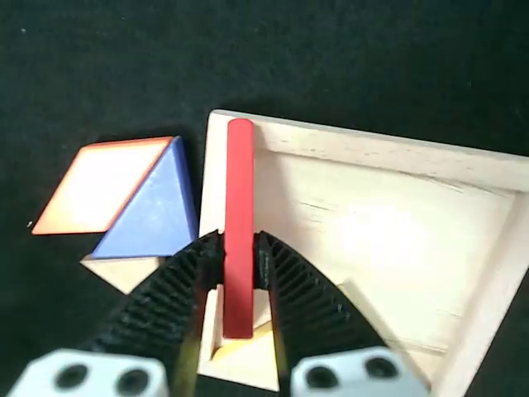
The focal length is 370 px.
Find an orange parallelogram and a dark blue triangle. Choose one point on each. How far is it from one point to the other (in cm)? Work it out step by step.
Orange parallelogram: at (99, 185), depth ≈ 15.0 cm
Dark blue triangle: at (152, 211), depth ≈ 15.0 cm
Difference across the image ≈ 2.3 cm
Depth difference = 15.0 - 15.0 = 0.0 cm
Total distance = √(difference across the image² + depth difference²) = √(2.3² + 0.0²) = 2.3 cm
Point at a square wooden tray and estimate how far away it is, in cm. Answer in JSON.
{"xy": [373, 157], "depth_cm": 13.5}
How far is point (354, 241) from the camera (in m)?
0.150
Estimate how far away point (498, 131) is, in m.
0.130
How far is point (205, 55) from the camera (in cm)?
13.4
